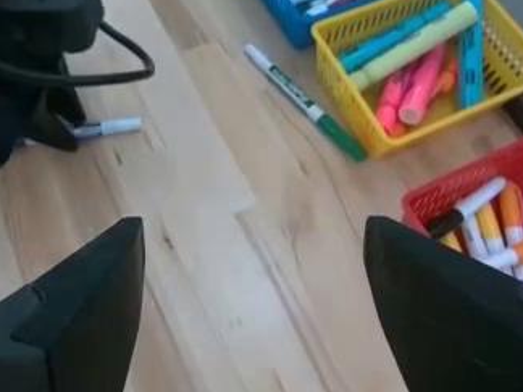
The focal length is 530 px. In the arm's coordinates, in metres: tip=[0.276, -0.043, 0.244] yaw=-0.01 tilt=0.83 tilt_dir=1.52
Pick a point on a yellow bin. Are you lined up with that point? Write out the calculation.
Yellow bin: pixel (433, 54)
Where the gripper would land if it went straight down: (204, 354)
Gap right in the image ≈ 0.182 m
Gap up in the image ≈ 0.224 m
Image right, in the arm's axes = (cos(yaw), sin(yaw)) = (cos(-0.01), sin(-0.01)) = (1.000, -0.010)
Image up, in the arm's axes = (-sin(yaw), cos(yaw)) = (0.010, 1.000)
Move = gap right × image right + gap up × image up = 0.182 × (1.000, -0.010) + 0.224 × (0.010, 1.000) = (0.184, 0.222) m
Target = tip + move = (0.276, -0.043) + (0.184, 0.222) = (0.460, 0.179) m
Distance to move = √(0.184² + 0.222²) = 0.288 m
Lined up (within 0.02 m)? 0.288 ≥ 0.02, so no
